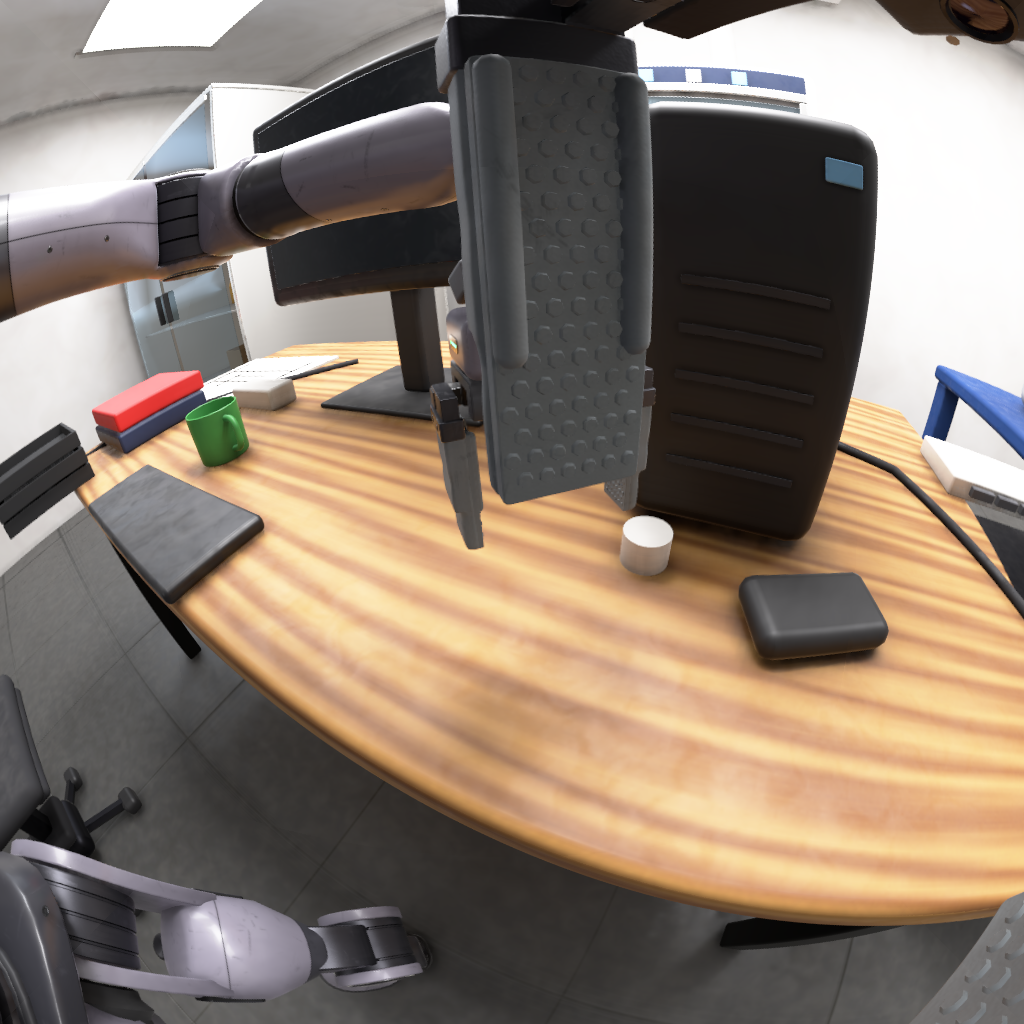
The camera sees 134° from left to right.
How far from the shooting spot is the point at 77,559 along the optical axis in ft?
5.503

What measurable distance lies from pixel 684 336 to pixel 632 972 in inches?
42.08

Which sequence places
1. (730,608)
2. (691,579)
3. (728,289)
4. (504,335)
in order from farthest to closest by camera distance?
(691,579) → (730,608) → (728,289) → (504,335)

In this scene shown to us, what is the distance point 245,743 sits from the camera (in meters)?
0.961

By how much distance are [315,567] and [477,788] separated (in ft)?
0.875

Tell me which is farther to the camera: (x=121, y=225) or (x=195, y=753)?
(x=195, y=753)

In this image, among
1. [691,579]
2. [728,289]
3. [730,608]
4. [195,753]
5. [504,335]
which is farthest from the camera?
[195,753]

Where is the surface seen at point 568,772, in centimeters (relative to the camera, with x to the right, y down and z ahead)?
(3.4, 15.5, 22.9)

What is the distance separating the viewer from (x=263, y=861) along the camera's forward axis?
0.690 meters

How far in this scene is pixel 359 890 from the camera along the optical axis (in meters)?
0.668

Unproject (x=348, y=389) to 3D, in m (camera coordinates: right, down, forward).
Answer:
(-0.328, -0.246, 0.817)

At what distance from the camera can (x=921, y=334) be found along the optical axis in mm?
1642

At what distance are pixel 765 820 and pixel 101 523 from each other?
2.736ft

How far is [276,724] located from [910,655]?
1357mm

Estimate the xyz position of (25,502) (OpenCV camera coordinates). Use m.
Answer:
(-1.006, -0.020, 0.503)

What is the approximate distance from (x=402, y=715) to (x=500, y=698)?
6.7 cm

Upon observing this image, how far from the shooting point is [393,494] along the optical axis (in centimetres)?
49.7

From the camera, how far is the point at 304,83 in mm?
2244

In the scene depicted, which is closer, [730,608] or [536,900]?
[730,608]

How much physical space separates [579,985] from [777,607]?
2.877 ft

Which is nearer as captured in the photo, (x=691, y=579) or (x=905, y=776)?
(x=905, y=776)

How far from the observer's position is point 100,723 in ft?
3.001

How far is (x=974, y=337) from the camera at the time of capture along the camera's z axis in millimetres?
1423
